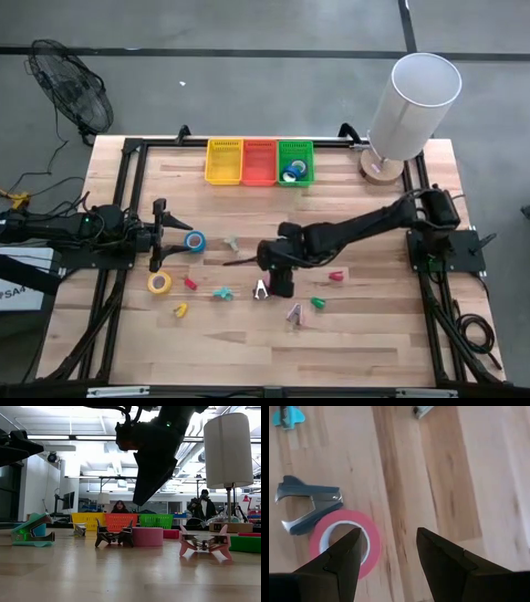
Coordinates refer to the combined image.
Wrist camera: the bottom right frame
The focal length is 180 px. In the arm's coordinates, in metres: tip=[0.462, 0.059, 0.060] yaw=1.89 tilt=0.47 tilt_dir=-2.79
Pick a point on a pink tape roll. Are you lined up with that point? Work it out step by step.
Pink tape roll: pixel (375, 540)
Where the gripper would land: (387, 530)
Offset right in the image ≈ -0.012 m
Offset up in the image ≈ -0.008 m
Image right, in the arm's axes = (cos(yaw), sin(yaw)) = (cos(1.89), sin(1.89)) = (-0.314, 0.949)
Image up, in the arm's axes = (-sin(yaw), cos(yaw)) = (-0.949, -0.314)
Move = offset right × image right + offset up × image up = -0.012 × (-0.314, 0.949) + (-0.008) × (-0.949, -0.314) = (0.011, -0.009) m
New position = tip + move = (0.462, 0.059) + (0.011, -0.009) = (0.473, 0.050) m
Length of the move = √(0.011² + (-0.009)²) = 0.014 m
Lined up (within 0.02 m)? 0.014 < 0.02, so yes
